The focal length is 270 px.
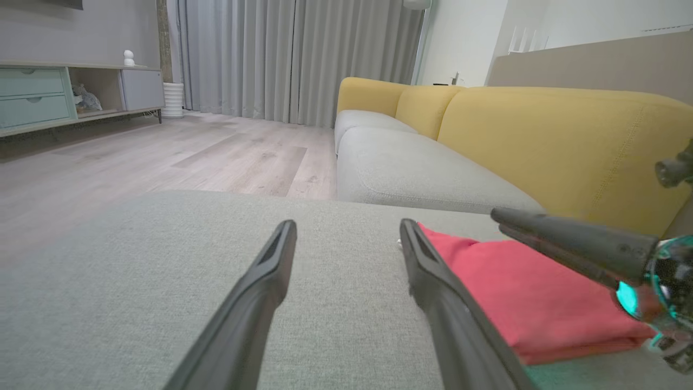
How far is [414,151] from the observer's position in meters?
1.030

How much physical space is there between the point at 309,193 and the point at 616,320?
1.313 meters

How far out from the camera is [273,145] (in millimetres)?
2318

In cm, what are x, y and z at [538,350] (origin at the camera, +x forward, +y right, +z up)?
(20.0, 15.1, -11.3)

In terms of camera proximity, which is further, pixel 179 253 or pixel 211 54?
pixel 211 54

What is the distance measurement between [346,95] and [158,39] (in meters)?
1.996

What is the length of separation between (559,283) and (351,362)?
0.212 metres

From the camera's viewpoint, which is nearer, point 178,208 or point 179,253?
point 179,253

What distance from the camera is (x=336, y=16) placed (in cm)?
312.1

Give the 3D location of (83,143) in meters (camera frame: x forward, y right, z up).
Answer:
(1.704, -1.767, 0.426)

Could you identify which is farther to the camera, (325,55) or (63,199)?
(325,55)

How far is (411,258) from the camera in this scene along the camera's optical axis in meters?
0.091

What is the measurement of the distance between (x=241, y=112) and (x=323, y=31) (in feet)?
4.811

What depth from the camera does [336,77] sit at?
3389 mm

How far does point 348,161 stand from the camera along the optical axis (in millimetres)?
1015

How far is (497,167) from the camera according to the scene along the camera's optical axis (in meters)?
1.026

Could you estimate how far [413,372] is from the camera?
7.69 inches

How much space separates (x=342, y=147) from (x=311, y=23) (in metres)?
2.624

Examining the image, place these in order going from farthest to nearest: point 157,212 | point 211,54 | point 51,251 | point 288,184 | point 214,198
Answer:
point 211,54 > point 288,184 > point 214,198 > point 157,212 > point 51,251

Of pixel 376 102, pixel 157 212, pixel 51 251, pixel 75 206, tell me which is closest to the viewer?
pixel 51 251

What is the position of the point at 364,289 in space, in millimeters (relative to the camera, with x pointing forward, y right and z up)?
(263, 19, -83)

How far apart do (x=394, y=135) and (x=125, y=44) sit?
2.704m

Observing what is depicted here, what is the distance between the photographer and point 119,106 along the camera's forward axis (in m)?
2.031
